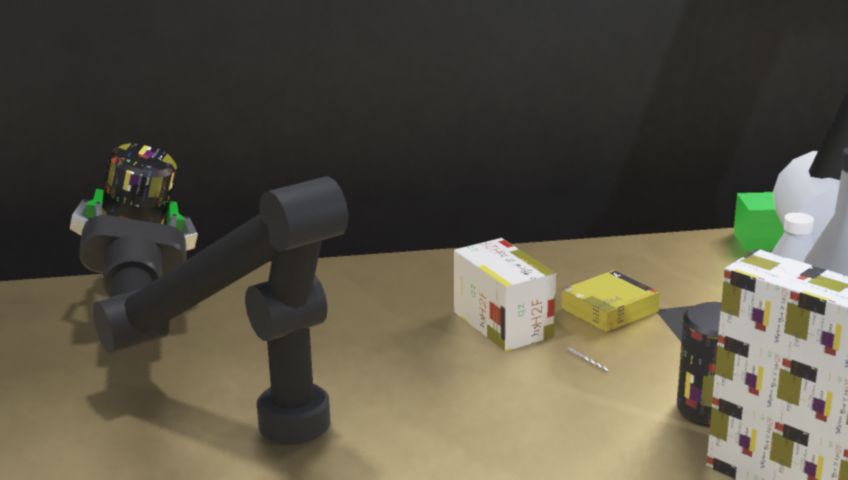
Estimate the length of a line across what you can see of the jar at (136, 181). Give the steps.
True size ~ 7.8 cm
Opposite edges: (106, 176), (171, 188)
Size in the image = sqrt((171 - 106)**2 + (188 - 176)**2) = 66 px
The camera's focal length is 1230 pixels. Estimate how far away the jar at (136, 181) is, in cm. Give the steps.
Distance from the camera = focal length * true size / size in the image = 1230 * 7.8 / 66 = 145.4 cm
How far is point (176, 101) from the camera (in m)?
1.739
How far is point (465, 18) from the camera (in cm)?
174.8
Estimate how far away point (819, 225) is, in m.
1.378
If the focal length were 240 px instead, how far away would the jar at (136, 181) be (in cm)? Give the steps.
Distance from the camera = focal length * true size / size in the image = 240 * 7.8 / 66 = 28.4 cm
